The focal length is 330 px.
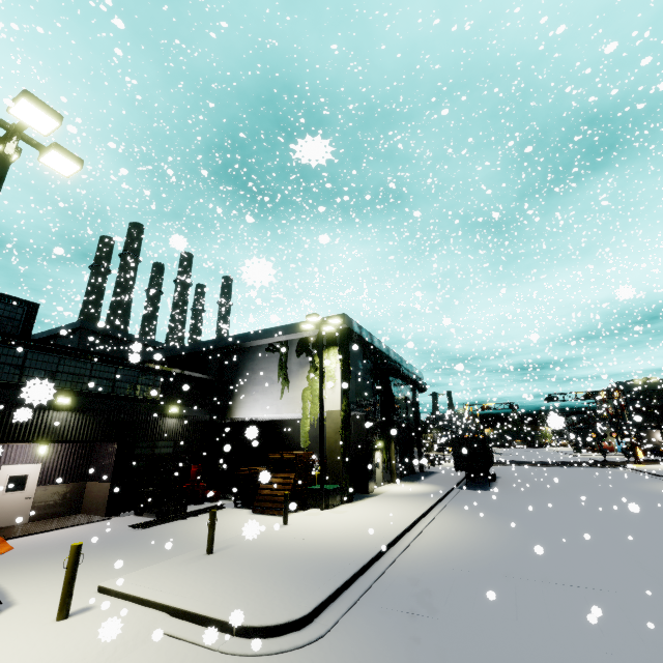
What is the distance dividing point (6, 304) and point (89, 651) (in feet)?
57.2

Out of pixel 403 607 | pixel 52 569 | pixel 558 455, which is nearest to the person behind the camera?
pixel 403 607

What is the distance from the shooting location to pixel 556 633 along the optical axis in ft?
20.1

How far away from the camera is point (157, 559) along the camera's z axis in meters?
10.1

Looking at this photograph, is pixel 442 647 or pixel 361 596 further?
pixel 361 596

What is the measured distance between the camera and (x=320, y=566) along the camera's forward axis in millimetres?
8938

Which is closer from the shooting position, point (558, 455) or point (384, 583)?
point (384, 583)

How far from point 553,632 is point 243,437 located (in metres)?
23.5

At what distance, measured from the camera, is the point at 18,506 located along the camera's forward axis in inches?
582

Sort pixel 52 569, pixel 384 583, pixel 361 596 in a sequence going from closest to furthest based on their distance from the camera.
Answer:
pixel 361 596
pixel 384 583
pixel 52 569

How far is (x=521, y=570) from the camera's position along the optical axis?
912 centimetres

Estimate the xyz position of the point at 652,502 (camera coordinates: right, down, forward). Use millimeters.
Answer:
(17545, 9382, 18141)

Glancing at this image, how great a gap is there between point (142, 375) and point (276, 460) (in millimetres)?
9029

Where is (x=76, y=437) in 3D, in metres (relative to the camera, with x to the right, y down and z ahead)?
(-11.89, 4.94, 15.43)

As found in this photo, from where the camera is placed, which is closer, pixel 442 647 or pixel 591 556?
pixel 442 647

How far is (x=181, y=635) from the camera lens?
615 cm

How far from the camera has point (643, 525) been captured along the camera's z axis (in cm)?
1352

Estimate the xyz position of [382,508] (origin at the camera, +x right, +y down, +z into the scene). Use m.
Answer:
(2.56, 8.82, 16.55)

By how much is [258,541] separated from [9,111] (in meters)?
13.1

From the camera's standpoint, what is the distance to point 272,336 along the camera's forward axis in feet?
73.3

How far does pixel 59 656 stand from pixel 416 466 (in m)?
33.0

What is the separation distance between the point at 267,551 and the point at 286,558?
990mm

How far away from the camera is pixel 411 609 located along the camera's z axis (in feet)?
23.3
